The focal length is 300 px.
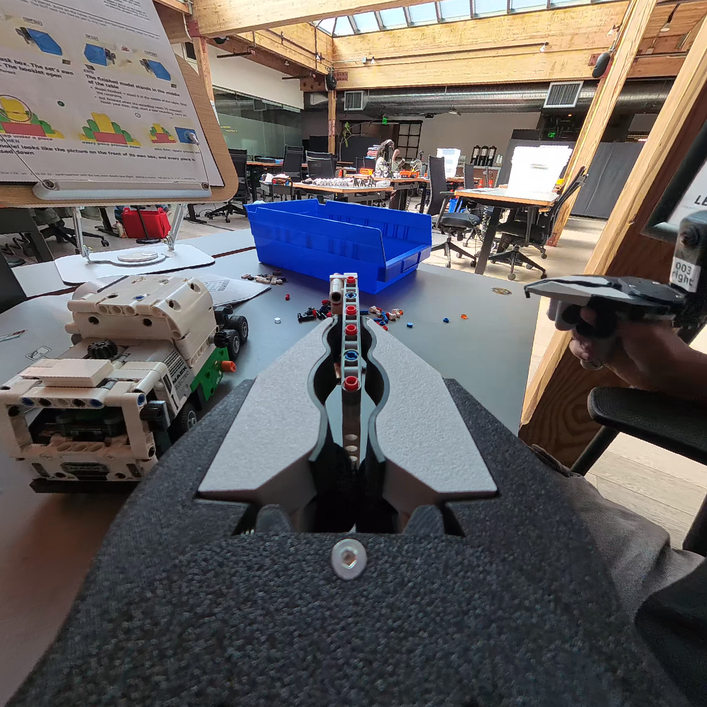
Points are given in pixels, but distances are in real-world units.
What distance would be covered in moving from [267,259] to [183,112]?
0.844 ft

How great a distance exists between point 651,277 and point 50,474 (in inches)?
35.02

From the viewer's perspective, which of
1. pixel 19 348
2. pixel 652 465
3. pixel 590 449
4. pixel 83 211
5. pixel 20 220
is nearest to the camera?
pixel 19 348

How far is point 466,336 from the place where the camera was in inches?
15.00

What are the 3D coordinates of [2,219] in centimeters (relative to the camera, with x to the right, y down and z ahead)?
(-153.4, -58.5, 129.6)

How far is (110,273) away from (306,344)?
54.0 cm

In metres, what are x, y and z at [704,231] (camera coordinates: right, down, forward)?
(0.350, -0.122, 0.296)

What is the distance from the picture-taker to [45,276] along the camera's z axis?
0.463 metres

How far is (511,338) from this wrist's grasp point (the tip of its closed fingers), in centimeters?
30.7

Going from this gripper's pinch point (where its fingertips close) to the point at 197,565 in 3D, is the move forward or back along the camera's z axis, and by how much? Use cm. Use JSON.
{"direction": "back", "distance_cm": 10.4}

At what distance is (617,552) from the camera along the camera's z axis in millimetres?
298

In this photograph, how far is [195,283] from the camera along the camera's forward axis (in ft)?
0.739

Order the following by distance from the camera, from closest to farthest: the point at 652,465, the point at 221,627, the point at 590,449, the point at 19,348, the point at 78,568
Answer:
the point at 221,627
the point at 78,568
the point at 19,348
the point at 590,449
the point at 652,465

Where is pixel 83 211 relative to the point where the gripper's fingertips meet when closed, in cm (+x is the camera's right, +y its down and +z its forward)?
(-325.5, -170.1, 342.2)

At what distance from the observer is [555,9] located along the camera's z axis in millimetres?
4999

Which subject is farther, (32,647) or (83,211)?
(83,211)

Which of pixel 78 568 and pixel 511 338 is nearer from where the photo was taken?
pixel 78 568

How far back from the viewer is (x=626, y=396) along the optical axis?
1.047ft

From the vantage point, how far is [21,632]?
12.8 centimetres

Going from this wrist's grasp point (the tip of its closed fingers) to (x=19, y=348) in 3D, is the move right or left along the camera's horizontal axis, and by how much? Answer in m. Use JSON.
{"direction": "left", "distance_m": 0.324}

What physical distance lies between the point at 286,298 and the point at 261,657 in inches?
16.94

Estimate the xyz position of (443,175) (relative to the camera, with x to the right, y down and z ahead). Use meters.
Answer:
(0.961, -1.904, 3.179)

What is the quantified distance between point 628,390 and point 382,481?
393 mm

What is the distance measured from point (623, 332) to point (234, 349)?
43.6cm

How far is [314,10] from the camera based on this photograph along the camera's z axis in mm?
4515

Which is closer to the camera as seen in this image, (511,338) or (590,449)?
(511,338)

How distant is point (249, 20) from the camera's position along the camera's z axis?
4.978m
